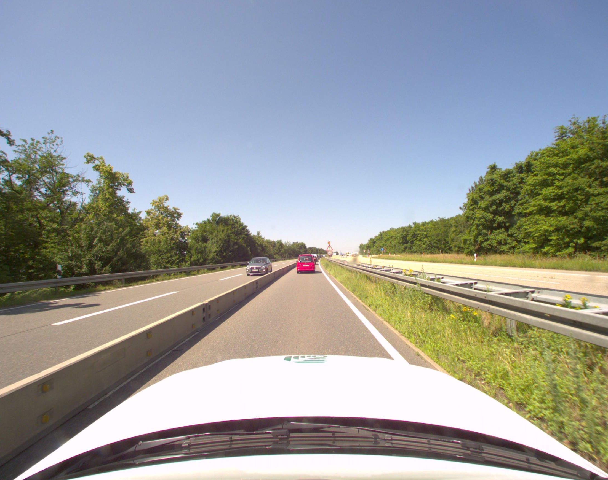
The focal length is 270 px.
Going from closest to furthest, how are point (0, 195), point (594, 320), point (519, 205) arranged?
point (594, 320) → point (0, 195) → point (519, 205)

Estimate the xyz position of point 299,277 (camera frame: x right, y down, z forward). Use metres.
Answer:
(-0.40, 2.67, 18.98)

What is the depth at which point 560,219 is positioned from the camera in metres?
21.0

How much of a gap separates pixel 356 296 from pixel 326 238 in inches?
1359

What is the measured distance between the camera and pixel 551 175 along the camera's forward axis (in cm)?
2252

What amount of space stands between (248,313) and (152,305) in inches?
147

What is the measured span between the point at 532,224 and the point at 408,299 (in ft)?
73.4

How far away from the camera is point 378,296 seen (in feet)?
24.8

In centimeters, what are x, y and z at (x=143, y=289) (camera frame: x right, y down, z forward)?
(-822, 250, 1345)

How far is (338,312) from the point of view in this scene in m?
7.03

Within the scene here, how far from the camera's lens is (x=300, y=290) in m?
11.6

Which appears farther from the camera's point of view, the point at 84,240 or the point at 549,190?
the point at 549,190

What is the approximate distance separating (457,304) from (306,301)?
479 centimetres

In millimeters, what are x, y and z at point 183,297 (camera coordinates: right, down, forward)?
(-4751, 2247, 10346)

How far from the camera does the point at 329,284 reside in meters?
14.0

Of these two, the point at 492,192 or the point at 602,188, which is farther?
the point at 492,192

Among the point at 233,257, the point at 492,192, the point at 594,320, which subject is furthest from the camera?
the point at 233,257

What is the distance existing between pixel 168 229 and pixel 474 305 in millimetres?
32787

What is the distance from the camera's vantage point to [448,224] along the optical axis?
230 feet

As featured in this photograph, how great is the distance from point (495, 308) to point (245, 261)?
159ft

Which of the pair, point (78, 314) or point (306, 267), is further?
point (306, 267)

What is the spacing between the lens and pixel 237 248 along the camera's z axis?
43846mm

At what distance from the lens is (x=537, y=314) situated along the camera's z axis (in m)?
3.14
